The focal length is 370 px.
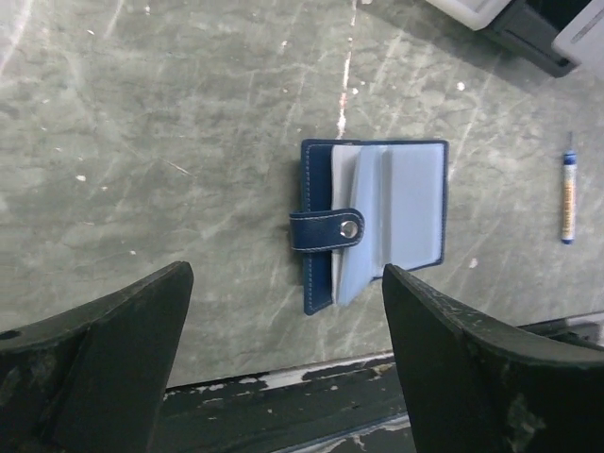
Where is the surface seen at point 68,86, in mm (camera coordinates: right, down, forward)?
(-108, -66, 170)

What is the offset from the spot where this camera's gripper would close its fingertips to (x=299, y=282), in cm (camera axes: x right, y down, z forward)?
(-0.2, 1.8, 10.2)

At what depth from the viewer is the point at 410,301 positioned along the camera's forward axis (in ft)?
0.360

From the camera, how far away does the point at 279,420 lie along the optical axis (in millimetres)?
259

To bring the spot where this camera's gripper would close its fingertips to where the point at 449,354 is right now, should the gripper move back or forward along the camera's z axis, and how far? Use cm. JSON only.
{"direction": "back", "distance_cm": 6.9}

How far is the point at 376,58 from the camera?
25.5cm

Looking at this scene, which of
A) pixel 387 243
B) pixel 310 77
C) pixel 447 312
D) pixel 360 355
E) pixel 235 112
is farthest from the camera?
pixel 360 355

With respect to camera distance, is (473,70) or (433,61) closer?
(433,61)

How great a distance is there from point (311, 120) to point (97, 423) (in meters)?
0.200

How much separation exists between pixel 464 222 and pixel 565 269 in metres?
0.216

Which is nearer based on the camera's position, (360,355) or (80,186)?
(80,186)

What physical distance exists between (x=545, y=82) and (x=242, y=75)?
0.322 meters

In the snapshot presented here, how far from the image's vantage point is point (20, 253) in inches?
6.70

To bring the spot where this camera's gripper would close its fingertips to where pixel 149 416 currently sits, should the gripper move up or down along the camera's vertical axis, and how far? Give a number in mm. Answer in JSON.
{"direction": "down", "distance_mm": 37}

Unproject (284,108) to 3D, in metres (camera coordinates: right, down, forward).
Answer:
(-0.010, -0.074, 0.226)

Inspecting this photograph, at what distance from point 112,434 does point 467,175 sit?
0.319 metres

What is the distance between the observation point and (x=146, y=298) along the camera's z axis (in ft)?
0.346

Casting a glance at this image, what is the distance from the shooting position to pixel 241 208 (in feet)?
0.728

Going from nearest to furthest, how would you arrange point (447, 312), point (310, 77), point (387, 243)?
1. point (447, 312)
2. point (310, 77)
3. point (387, 243)

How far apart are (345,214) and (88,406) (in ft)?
0.482

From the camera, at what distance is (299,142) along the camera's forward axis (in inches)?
9.26

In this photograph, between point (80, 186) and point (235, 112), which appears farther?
point (235, 112)

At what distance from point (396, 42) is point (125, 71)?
18.5cm

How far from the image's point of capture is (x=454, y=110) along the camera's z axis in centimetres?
30.3

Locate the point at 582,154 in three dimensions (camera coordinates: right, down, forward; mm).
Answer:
(327, -87, 425)

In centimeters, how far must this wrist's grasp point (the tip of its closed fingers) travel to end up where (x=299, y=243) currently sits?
5.1

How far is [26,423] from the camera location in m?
0.063
